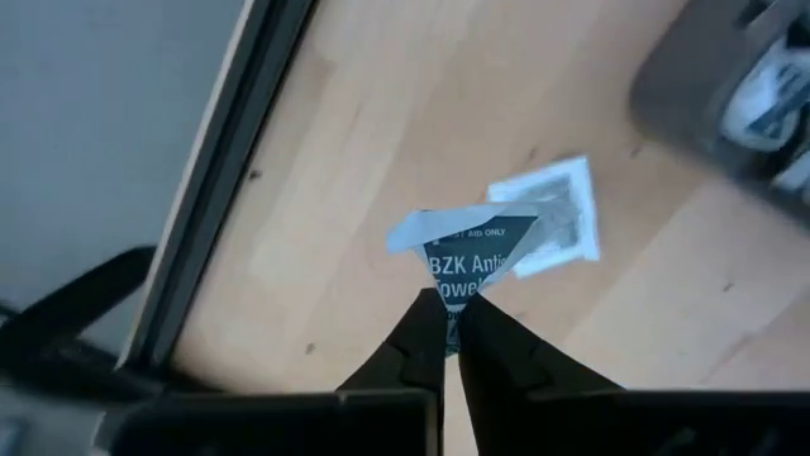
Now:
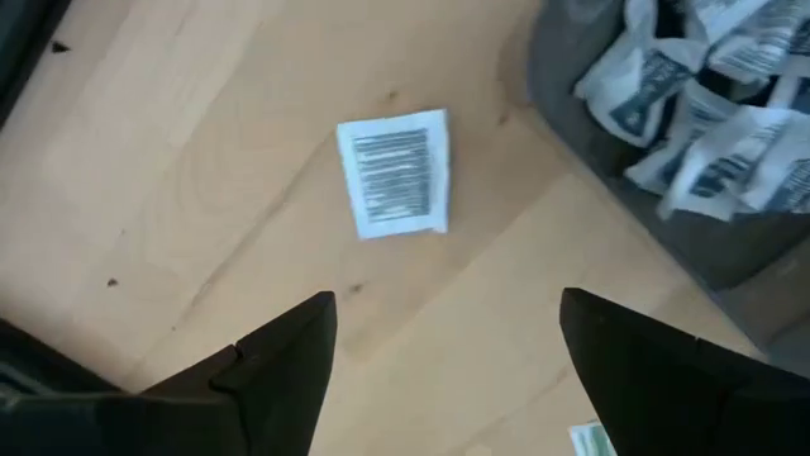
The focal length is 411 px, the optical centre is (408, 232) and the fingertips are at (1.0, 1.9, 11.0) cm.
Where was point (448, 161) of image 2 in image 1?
[592, 197]
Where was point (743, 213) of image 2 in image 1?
out of view
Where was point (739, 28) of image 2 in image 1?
out of view
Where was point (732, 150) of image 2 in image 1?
out of view
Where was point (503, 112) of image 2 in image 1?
[635, 145]
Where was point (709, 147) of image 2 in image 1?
out of view
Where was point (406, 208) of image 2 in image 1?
[556, 243]
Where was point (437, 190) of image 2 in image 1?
[584, 224]
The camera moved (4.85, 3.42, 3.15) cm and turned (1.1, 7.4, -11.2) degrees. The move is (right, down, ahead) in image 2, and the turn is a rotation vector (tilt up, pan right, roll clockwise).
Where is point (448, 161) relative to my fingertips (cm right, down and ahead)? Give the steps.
Same point in image 1: (592, 197)
Lens distortion: small
Without the rotation = (592, 197) rotated by (-1.1, -7.4, 11.2) degrees = (534, 236)
Parallax in x = 534 - 448 = 86 px
Pixels from centre = 534 - 408 = 126 px
Depth = (focal length · move right - pixels from centre · move ahead) / parallax = (411 · 4.85 - 126 · 3.15) / 86 = (1993.35 - 396.9) / 86 = 1596.45 / 86 = 18.6 cm
Right of the camera = (x - centre x) · depth / focal length = (448 - 408) · 18.6 / 411 = 1.8 cm
Down from the camera = (y - centre y) · depth / focal length = (161 - 232) · 18.6 / 411 = -3.2 cm
Offset = (right, down, depth) - fingertips = (1.8, -3.2, 18.6) - (1.0, 1.9, 11.0) = (0.8, -5.1, 7.6) cm
Between the fingers? no
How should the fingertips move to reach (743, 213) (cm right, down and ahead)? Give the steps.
Same point in image 1: out of view, so can't triangulate
Depth ≈ 19.5 cm
Right of the camera ≈ 16.1 cm
Down from the camera ≈ -0.9 cm
Offset = (right, down, depth) - fingertips = (16.1, -0.9, 19.5) - (1.0, 1.9, 11.0) = (15.1, -2.8, 8.5) cm
Between the fingers? no
